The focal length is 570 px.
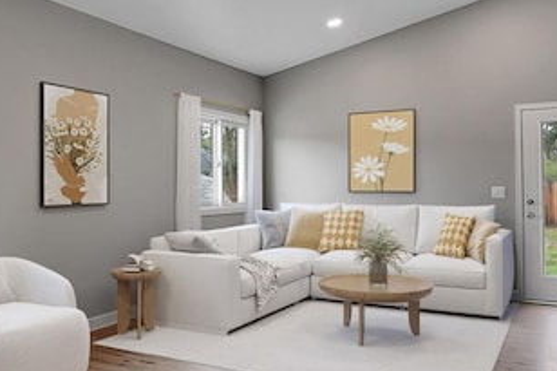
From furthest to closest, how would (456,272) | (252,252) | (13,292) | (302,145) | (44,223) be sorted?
(302,145)
(252,252)
(456,272)
(44,223)
(13,292)

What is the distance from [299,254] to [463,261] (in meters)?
1.59

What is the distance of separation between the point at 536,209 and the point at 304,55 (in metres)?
3.06

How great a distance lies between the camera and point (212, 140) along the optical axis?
656 cm

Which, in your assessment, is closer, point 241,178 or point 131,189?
point 131,189

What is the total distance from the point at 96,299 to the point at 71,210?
0.80 meters

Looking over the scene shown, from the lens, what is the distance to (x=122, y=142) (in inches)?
199

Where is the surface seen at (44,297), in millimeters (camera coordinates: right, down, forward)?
(-1480, 706, 3490)

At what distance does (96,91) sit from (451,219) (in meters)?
3.60

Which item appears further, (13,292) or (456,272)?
(456,272)

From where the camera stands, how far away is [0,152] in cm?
395

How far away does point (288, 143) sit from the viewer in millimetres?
7254

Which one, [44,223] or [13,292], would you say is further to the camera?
[44,223]

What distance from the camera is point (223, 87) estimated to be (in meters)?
6.57

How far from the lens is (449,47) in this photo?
625cm

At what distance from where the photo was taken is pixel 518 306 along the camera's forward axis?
5669 millimetres

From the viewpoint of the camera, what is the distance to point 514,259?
5837 millimetres

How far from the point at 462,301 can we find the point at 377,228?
1299 mm

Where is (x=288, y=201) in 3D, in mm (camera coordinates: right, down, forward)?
(112, 206, 7230)

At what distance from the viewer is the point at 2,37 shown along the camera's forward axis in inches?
155

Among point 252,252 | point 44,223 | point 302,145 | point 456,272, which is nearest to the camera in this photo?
point 44,223

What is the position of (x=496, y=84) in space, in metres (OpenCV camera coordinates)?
(2.26, -1.06, 6.03)

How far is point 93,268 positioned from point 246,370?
5.97 ft
